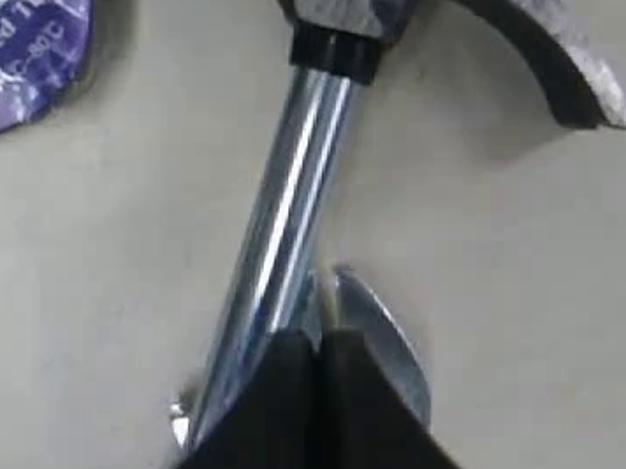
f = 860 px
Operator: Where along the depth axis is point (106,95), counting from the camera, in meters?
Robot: 0.169m
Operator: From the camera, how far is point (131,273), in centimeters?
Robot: 17.5cm
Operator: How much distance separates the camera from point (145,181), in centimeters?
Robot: 17.2cm
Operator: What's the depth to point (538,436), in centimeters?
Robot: 18.4cm
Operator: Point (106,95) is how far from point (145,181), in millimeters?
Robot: 19mm
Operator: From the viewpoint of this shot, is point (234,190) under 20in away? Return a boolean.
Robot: true
